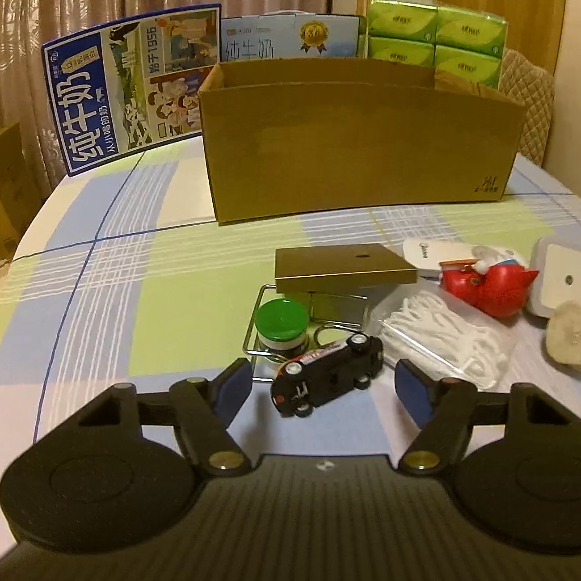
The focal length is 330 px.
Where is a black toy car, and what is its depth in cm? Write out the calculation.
Position in the image: (329, 380)
Edges: (271, 400), (383, 348)
Apparent size = √((383 - 271)² + (400 - 348)²) = 123 px
Actual size ≈ 6.6 cm
Distance from the camera = focal length × actual size / apparent size = 330 × 6.6 / 123 = 17.7 cm
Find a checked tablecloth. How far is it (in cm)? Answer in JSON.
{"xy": [123, 286], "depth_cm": 23.8}
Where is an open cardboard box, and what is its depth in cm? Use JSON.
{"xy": [360, 143], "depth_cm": 27.6}
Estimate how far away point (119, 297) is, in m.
0.229
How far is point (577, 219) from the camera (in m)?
0.355
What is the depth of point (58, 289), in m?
0.230
